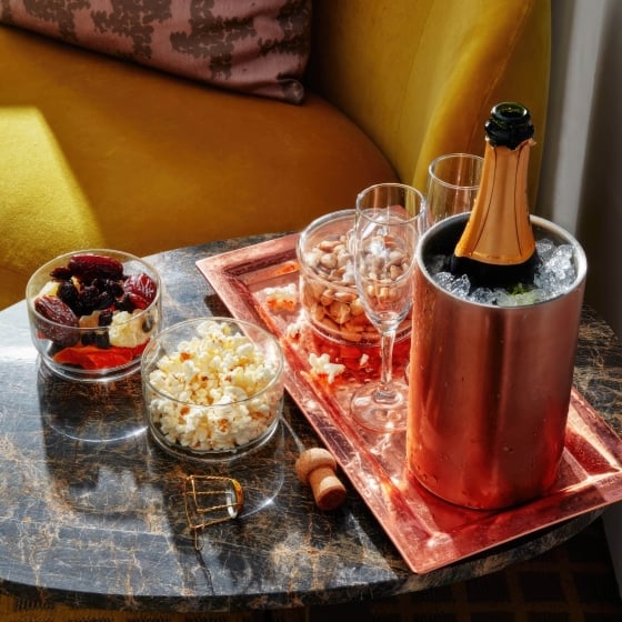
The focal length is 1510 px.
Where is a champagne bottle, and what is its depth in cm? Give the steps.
Location: (501, 207)
Edge pixels: (492, 287), (512, 102)
Size in the image = sqrt((512 - 492)**2 + (287 - 102)**2) = 186 px
Physical size ~ 12.4 cm
Distance = focal length * physical size / size in the image = 1510 * 12.4 / 186 = 100.7 cm
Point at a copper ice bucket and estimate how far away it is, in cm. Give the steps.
Location: (489, 383)
Edge pixels: (467, 214), (482, 508)
Size in the image = sqrt((482 - 467)**2 + (508 - 214)**2) = 294 px
Physical size ~ 20.0 cm
Distance = focal length * physical size / size in the image = 1510 * 20.0 / 294 = 102.7 cm
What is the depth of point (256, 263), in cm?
136.2
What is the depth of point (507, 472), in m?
1.064
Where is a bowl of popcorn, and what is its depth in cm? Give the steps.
Location: (212, 388)
Edge pixels: (153, 437), (274, 337)
Size in the image = sqrt((274 - 153)**2 + (437 - 337)**2) = 157 px
Physical size ~ 12.0 cm
Distance = focal length * physical size / size in the image = 1510 * 12.0 / 157 = 115.4 cm
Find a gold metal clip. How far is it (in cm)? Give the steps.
Location: (210, 502)
Edge pixels: (190, 529), (230, 478)
Size in the image = sqrt((230 - 190)**2 + (529 - 478)**2) = 65 px
Physical size ~ 4.8 cm
Distance = focal length * physical size / size in the image = 1510 * 4.8 / 65 = 111.5 cm
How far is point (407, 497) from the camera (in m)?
1.109
